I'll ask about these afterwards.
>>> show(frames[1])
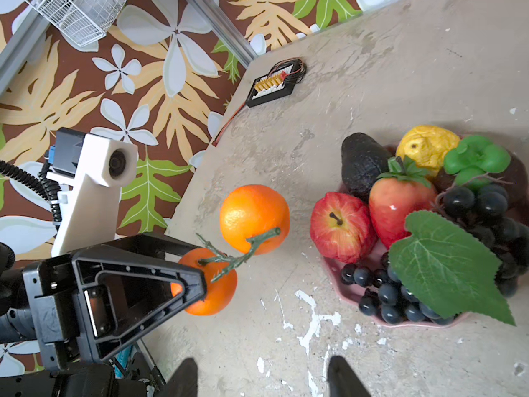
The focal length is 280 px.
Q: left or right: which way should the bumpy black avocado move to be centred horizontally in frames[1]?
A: left
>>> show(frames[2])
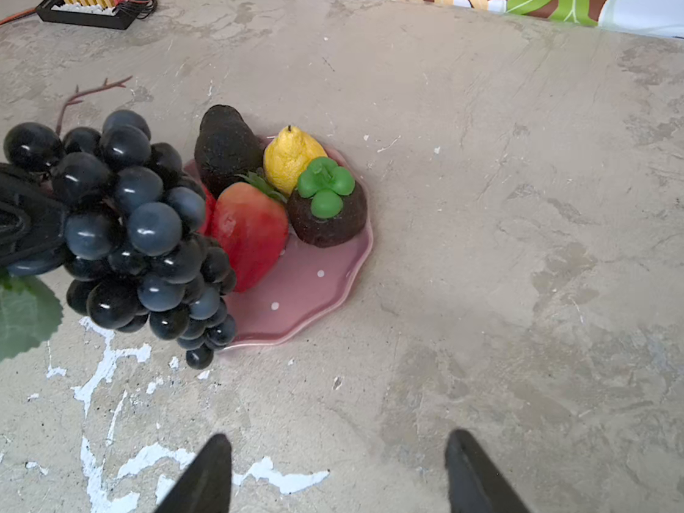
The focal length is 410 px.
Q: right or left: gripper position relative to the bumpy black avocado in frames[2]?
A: right
